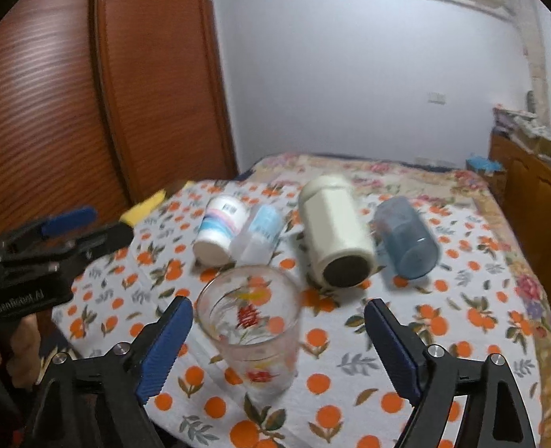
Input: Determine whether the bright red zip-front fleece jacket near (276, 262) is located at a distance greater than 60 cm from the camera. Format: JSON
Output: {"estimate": null}
Input: So is the spot at (167, 295) further from the camera than 10 cm, would you say? Format: JSON
Output: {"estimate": true}
